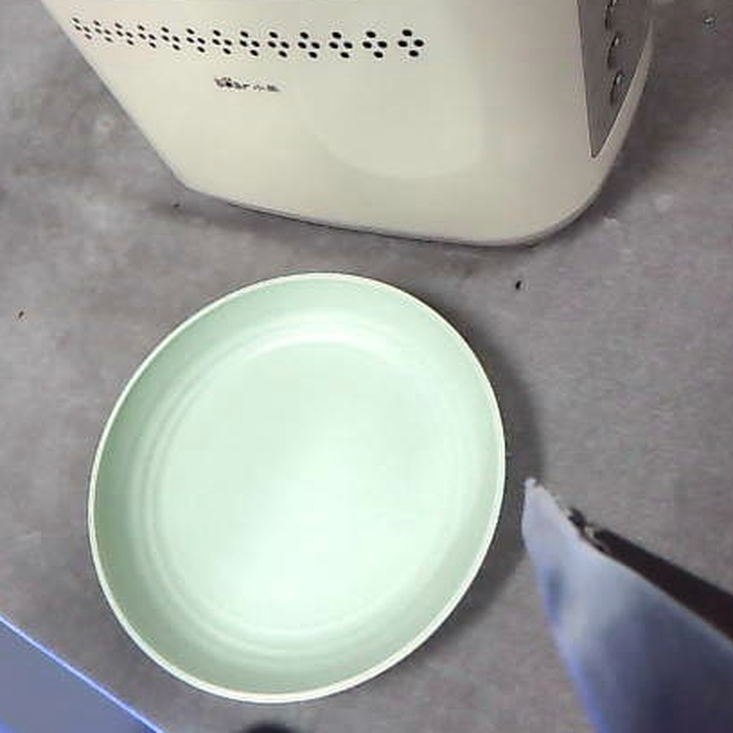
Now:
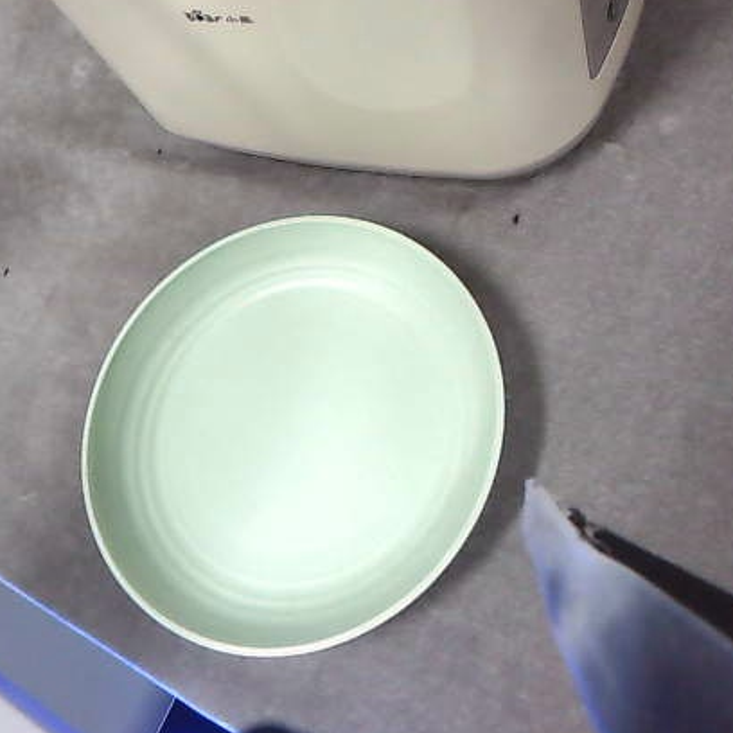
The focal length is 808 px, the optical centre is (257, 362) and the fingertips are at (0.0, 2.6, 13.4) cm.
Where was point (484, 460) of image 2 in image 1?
[484, 516]
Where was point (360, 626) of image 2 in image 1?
[358, 675]
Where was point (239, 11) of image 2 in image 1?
[267, 81]
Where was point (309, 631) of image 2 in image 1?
[307, 679]
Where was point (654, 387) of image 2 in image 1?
[649, 450]
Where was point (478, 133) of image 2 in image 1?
[485, 203]
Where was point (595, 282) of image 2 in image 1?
[593, 348]
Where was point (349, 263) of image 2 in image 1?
[357, 319]
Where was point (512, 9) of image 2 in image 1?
[523, 91]
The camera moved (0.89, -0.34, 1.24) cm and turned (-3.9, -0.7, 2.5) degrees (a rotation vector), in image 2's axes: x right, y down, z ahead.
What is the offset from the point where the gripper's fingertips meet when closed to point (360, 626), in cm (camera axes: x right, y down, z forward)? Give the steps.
Match in image 1: (358, 675)
Lens distortion: small
Corrected for the turn = (358, 675) rotated by (3.9, 0.7, -2.5) degrees = (378, 609)
Parallax in x = 378 − 360 = 18 px
Pixels from centre = 378 − 257 = 121 px
Depth = (focal length × move right − pixels from centre × move ahead) / parallax = (808 × 0.89 − 121 × 1.24) / 18 = (719.12 − 150.04) / 18 = 569.08 / 18 = 31.6 cm
Right of the camera = (x − centre x) × depth / focal length = (360 − 257) × 31.6 / 808 = 4.0 cm
Down from the camera = (y − centre y) × depth / focal length = (626 − 362) × 31.6 / 808 = 10.3 cm
Offset = (right, down, depth) − fingertips = (4.0, 10.3, 31.6) − (0.0, 2.6, 13.4) = (4.0, 7.7, 18.2) cm
Between the fingers? no
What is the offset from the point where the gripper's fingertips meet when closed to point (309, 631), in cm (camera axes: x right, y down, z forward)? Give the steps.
Match in image 1: (307, 679)
Lens distortion: small
Corrected for the turn = (307, 679) rotated by (3.9, 0.7, -2.5) degrees = (328, 615)
Parallax in x = 328 − 309 = 19 px
Pixels from centre = 328 − 257 = 71 px
Depth = (focal length × move right − pixels from centre × move ahead) / parallax = (808 × 0.89 − 71 × 1.24) / 19 = (719.12 − 88.04) / 19 = 631.08 / 19 = 33.2 cm
Right of the camera = (x − centre x) × depth / focal length = (309 − 257) × 33.2 / 808 = 2.1 cm
Down from the camera = (y − centre y) × depth / focal length = (631 − 362) × 33.2 / 808 = 11.1 cm
Offset = (right, down, depth) − fingertips = (2.1, 11.1, 33.2) − (0.0, 2.6, 13.4) = (2.1, 8.5, 19.8) cm
Between the fingers? no
